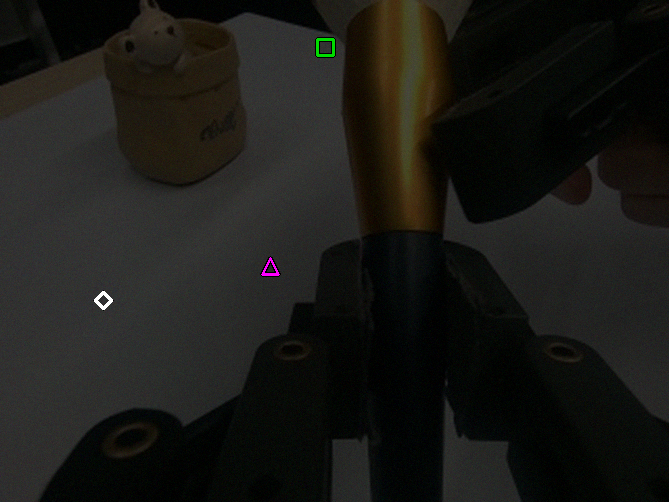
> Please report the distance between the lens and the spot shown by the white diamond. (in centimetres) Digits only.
23.6
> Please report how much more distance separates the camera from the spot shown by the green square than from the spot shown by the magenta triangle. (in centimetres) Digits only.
20.6
